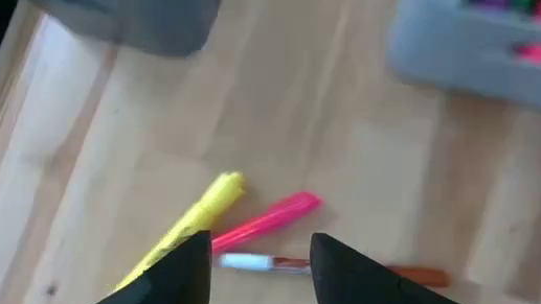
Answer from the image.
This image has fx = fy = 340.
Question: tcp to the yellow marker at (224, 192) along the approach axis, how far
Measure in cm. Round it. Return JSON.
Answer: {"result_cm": 11}

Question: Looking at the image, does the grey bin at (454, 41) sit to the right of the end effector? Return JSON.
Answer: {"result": true}

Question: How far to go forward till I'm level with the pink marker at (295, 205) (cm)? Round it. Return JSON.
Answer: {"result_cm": 10}

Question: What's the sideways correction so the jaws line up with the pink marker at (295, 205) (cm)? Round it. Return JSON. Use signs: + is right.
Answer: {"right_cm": 3}

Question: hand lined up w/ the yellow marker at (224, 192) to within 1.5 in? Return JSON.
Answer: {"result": true}

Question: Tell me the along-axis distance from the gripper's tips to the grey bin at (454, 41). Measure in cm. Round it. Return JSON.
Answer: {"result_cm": 8}

